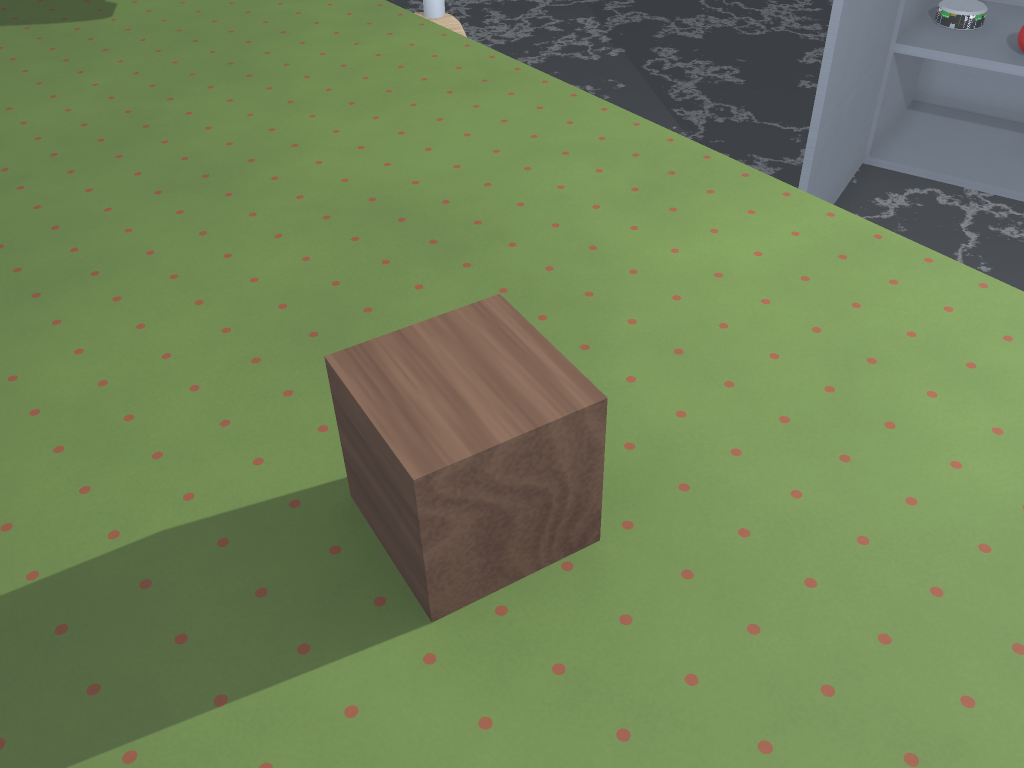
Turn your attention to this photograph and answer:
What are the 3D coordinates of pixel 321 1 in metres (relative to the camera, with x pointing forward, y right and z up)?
(0.450, -0.089, 0.178)

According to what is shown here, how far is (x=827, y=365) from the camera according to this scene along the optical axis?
238 mm

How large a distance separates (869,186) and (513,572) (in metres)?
1.819

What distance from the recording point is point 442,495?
16.3cm

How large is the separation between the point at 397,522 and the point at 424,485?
22 mm

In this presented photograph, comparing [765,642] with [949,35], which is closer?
[765,642]

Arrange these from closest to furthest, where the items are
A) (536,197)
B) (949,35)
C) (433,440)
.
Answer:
(433,440), (536,197), (949,35)

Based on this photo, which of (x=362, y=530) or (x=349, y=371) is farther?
(x=362, y=530)

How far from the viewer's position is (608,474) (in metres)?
0.211

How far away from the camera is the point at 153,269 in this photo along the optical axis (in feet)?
0.913

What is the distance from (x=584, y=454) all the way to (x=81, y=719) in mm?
100

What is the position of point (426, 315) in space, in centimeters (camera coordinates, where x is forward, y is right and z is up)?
(25.8, -2.3, 1.8)

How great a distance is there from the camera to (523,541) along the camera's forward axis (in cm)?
18.3

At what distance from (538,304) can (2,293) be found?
0.150m

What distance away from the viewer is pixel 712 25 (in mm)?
2481

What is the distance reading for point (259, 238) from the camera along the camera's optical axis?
0.290 metres

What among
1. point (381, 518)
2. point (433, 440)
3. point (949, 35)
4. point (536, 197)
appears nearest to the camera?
point (433, 440)

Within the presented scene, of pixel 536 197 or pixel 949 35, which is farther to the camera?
pixel 949 35

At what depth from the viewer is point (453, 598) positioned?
0.182 m

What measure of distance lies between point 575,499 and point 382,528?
0.039 m

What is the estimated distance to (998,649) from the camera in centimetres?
17.5

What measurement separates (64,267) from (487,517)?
0.175m

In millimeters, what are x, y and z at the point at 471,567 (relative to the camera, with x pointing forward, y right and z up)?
(179, -8, -34)
